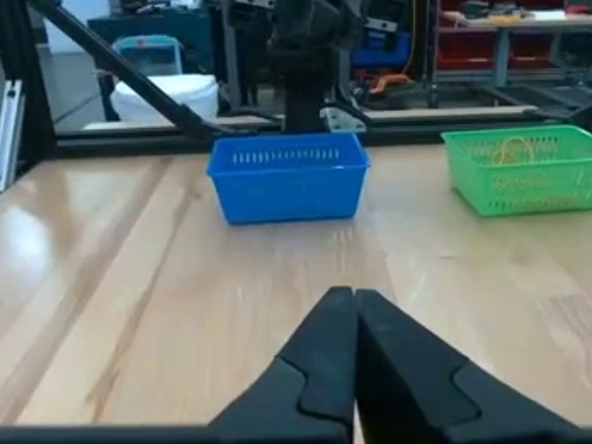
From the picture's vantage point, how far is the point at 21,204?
61.3 centimetres

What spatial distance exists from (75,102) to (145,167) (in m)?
3.184

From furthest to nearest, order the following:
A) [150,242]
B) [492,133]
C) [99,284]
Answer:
[492,133]
[150,242]
[99,284]

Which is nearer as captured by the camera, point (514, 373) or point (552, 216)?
point (514, 373)

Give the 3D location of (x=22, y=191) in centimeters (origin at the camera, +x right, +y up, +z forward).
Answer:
(-32.1, 3.6, 65.2)

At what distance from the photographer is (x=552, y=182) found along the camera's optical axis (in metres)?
0.506

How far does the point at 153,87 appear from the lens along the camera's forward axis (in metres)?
0.713

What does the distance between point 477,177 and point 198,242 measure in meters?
0.266

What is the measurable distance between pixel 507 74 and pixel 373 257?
338.0cm

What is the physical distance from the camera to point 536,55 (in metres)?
3.514

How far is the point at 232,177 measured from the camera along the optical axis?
517mm

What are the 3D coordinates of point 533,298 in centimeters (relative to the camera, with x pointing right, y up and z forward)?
(17.5, -5.6, 40.2)

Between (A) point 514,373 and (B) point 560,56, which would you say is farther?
(B) point 560,56

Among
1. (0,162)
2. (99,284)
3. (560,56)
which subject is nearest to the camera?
(99,284)

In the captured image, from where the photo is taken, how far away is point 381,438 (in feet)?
0.271

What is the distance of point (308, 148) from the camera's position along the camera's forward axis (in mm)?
606

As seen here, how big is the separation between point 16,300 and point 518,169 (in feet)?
1.434

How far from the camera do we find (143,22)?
8.284 feet

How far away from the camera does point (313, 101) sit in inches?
27.94

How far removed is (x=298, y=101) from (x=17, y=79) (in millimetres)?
359

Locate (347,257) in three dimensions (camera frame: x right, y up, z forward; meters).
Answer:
(0.044, -0.030, 0.471)

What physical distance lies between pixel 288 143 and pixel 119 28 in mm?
2227
